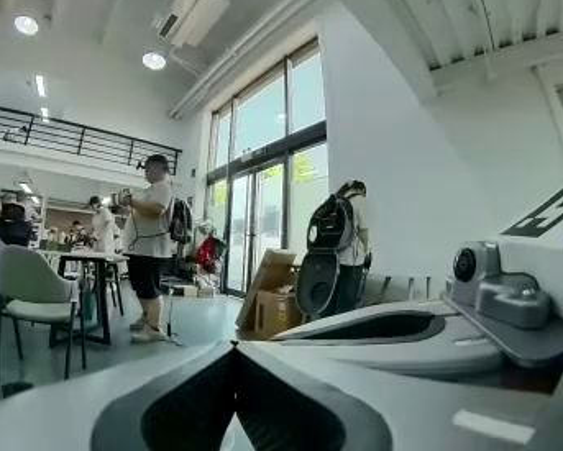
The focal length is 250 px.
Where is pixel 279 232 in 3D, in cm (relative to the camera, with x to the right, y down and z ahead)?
(-2.3, 10.3, 390.6)

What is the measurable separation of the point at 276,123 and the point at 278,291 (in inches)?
116.00

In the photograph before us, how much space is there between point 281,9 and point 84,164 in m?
4.945

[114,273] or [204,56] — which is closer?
[114,273]

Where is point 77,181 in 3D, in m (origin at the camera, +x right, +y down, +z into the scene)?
(-4.626, -1.030, 4.438)

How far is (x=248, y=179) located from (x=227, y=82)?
7.399 feet

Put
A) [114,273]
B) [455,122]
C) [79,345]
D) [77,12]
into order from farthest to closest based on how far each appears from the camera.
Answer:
[77,12]
[114,273]
[455,122]
[79,345]

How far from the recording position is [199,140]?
543.6cm

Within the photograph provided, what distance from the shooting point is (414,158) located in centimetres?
231.6

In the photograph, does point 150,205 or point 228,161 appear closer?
point 150,205

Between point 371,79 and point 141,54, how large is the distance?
17.787 feet

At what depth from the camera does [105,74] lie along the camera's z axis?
446.6cm

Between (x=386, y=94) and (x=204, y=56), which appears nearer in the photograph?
(x=386, y=94)

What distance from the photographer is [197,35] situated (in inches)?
155.21

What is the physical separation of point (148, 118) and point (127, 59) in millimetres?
1680

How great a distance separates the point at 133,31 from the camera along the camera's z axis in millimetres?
3949

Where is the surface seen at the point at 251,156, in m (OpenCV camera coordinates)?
(-0.528, -1.287, 4.469)

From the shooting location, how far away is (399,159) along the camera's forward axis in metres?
2.421

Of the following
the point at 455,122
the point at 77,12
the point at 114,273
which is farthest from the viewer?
the point at 77,12

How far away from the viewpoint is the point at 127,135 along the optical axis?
5026 mm

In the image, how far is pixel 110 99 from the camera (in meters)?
4.655

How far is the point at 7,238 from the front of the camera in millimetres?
1668

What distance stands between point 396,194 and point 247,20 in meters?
4.427
